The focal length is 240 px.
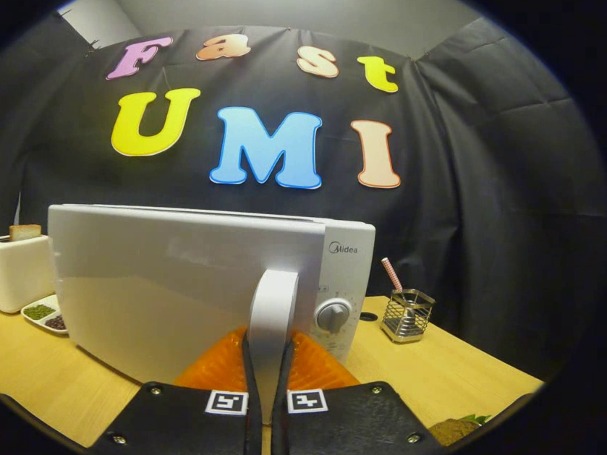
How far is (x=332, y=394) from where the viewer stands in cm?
6.6

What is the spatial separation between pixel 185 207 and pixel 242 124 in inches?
13.40

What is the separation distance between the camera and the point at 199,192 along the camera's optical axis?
62.4 centimetres

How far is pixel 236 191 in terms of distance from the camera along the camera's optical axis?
0.65m

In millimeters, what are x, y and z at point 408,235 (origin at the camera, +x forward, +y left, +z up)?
(776, -370, -28)

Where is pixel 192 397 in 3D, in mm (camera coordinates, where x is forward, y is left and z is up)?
(56, 36, -70)

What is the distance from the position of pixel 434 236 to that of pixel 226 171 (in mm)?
729

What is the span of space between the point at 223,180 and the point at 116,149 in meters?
0.39

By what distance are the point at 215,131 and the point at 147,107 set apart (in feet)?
0.94

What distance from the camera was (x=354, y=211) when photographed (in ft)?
2.43

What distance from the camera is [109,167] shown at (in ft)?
1.76

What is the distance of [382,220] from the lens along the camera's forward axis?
2.501ft

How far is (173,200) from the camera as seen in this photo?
1.977 ft

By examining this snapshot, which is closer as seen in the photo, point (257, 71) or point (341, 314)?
point (341, 314)

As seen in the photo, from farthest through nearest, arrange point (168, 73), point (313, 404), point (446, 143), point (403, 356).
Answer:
point (446, 143) → point (168, 73) → point (403, 356) → point (313, 404)

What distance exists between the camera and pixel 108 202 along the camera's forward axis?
53.9 cm

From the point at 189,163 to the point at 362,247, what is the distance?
590 mm

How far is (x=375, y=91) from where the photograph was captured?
0.80 m

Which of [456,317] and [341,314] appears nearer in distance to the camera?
[341,314]

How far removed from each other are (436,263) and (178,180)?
89.6 cm

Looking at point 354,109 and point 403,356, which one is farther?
point 354,109

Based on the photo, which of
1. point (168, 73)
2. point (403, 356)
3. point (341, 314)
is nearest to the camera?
point (341, 314)

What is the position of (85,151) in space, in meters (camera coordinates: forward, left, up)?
(0.498, 0.714, 0.313)
